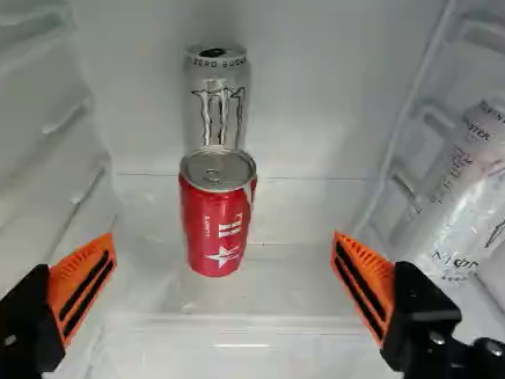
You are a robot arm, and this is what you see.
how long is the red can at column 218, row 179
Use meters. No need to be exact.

0.10 meters or so.

